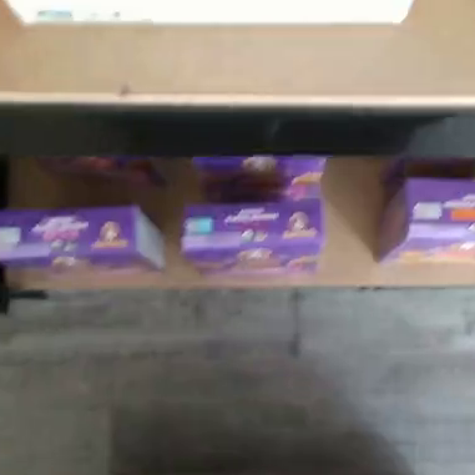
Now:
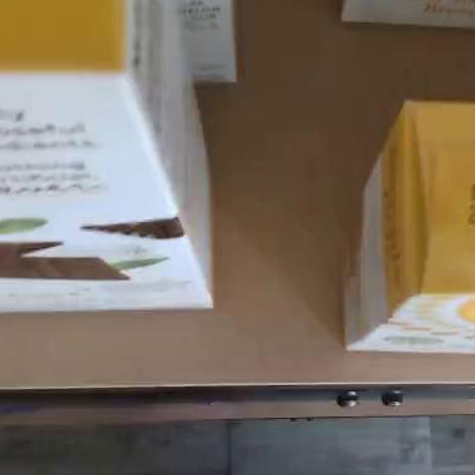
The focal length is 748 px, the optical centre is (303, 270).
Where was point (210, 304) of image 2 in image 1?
[404, 16]
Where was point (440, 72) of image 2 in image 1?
out of view
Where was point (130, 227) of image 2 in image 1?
out of view
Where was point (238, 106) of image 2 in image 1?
out of view
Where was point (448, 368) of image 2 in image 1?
out of view
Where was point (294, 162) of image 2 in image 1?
out of view
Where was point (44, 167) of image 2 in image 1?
out of view
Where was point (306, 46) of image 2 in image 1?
out of view
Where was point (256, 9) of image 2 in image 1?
out of view
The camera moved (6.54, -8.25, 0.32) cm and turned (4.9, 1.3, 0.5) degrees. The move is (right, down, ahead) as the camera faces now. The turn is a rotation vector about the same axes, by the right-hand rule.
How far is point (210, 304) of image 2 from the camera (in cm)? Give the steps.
In image 1: (404, 16)
Lens distortion: small
Corrected for the turn = (404, 16) rotated by (-4.9, -1.3, -0.5) degrees = (383, 85)
Disparity in y = 85 − 304 = -219 px
Pixels from centre = 85 − 270 = -185 px
Depth = (focal length × move down − pixels from centre × move ahead) ÷ disparity = (748 × (-8.25) − (-185) × 0.32) ÷ (-219) = (-6171 − (-59.2)) ÷ (-219) = -6111.8 ÷ (-219) = 27.9 cm
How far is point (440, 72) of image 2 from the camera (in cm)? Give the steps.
In image 1: out of view, so can't triangulate
Depth by eye ≈ 31.3 cm
